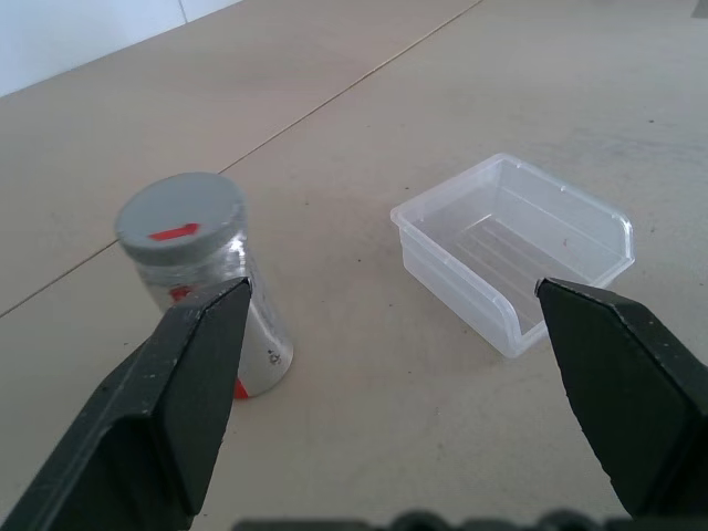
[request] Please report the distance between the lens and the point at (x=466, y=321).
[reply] 241 mm.
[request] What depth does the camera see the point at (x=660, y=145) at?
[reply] 351 mm.
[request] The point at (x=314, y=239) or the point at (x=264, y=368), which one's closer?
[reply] The point at (x=264, y=368).
